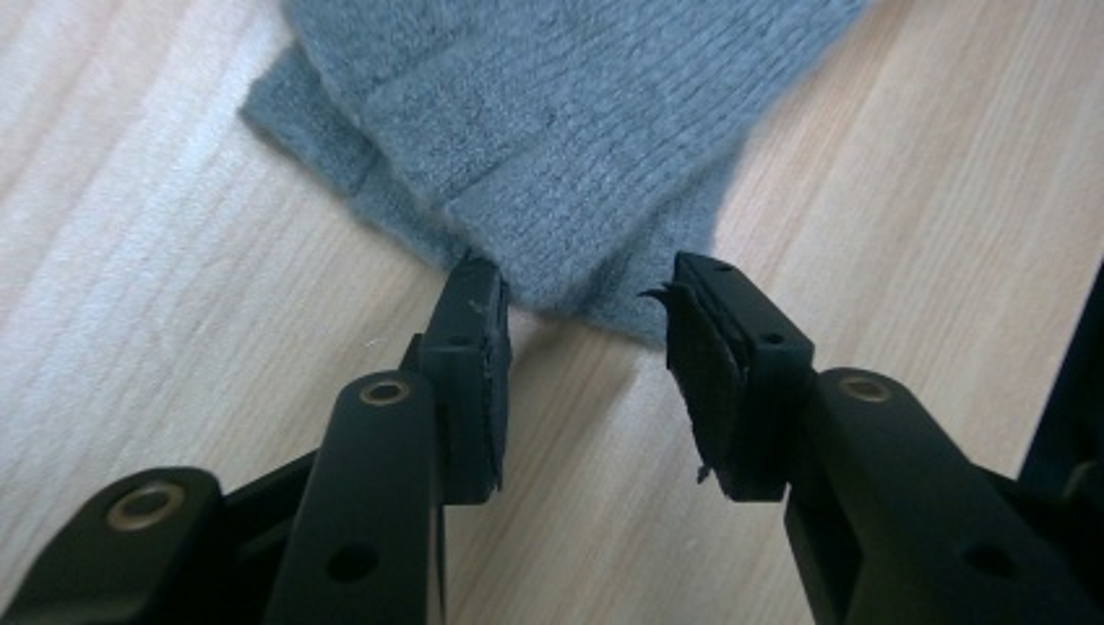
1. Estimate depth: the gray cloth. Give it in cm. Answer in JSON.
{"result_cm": 11.1}
